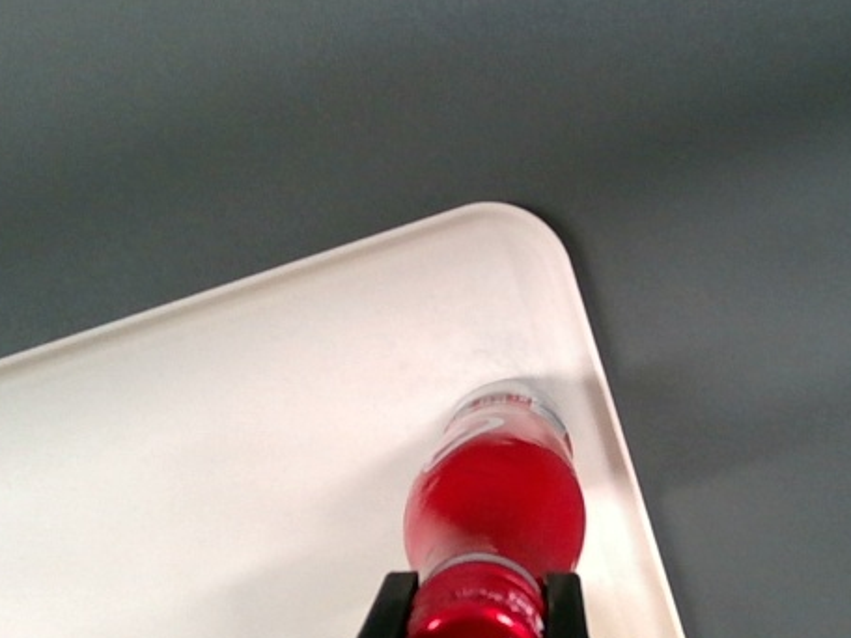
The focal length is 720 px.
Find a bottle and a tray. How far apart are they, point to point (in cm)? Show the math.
Bottle: at (495, 506), depth: about 16.6 cm
Tray: at (159, 495), depth: about 31.2 cm
Gap in the image plane: about 15.3 cm
Depth gap = 31.2 - 16.6 = 14.6 cm
Total distance = sqrt(gap in the image plane^2 + depth gap^2) = sqrt(15.3^2 + 14.6^2) = 21.1 cm
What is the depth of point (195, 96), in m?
0.30
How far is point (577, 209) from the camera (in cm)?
30.1
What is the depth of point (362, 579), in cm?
31.5
